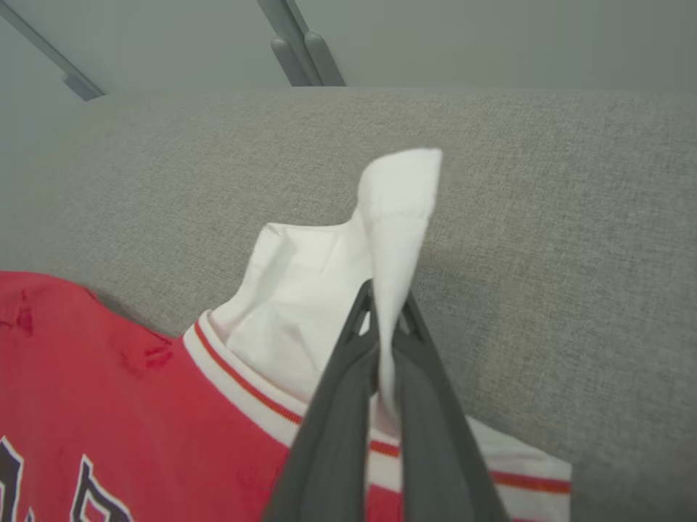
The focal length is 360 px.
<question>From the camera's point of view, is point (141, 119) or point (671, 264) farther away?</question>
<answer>point (141, 119)</answer>
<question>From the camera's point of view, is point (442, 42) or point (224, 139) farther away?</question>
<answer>point (442, 42)</answer>
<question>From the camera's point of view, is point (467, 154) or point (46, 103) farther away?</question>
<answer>point (46, 103)</answer>
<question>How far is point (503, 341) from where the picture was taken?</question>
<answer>133 mm</answer>
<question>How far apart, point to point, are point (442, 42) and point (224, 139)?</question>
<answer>348 mm</answer>
